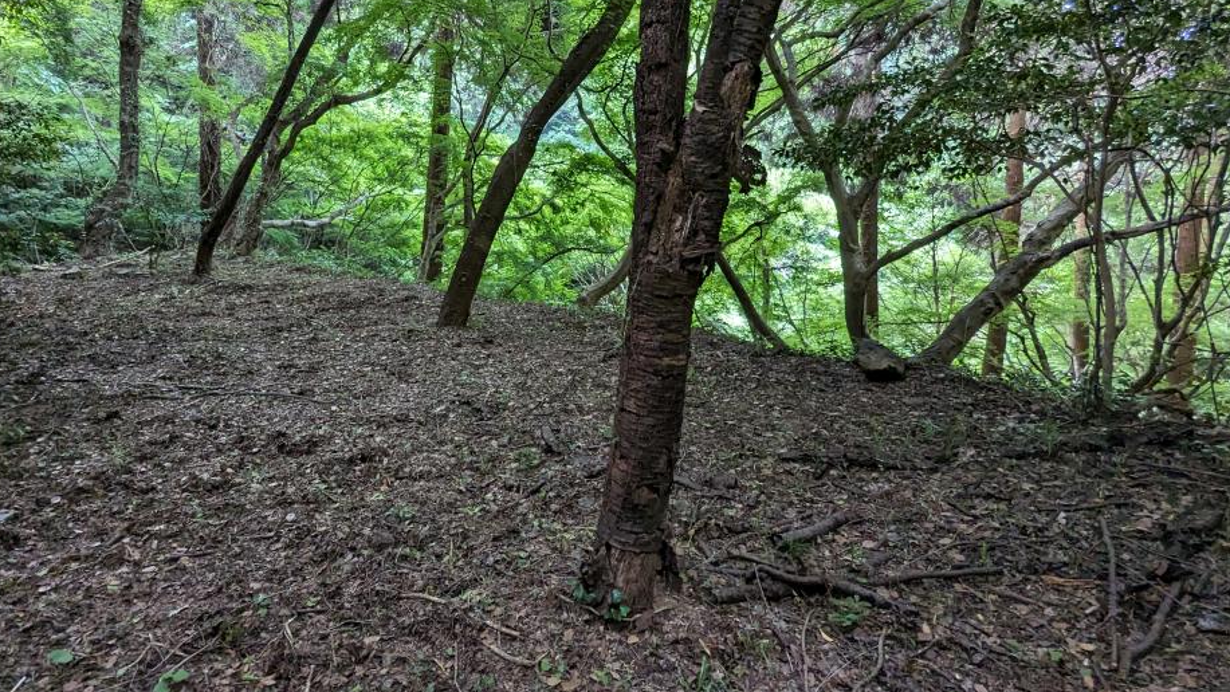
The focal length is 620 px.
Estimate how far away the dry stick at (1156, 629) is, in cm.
183.3
